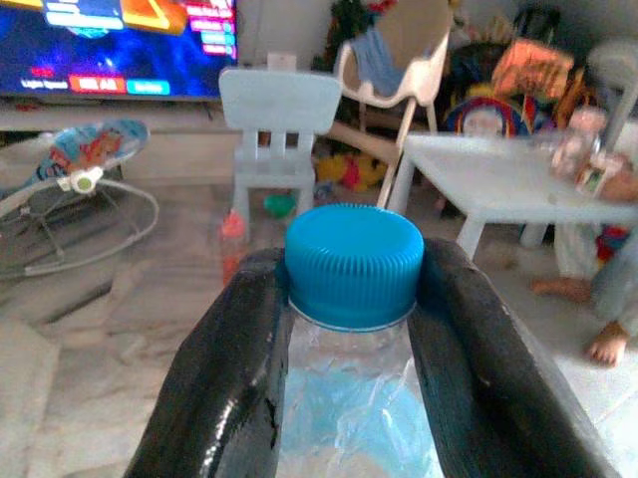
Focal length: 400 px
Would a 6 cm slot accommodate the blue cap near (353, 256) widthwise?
Yes.
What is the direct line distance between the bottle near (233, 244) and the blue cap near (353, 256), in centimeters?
Approximately 114.3 cm.
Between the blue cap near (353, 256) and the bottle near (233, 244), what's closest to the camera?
It looks like the blue cap is nearer.
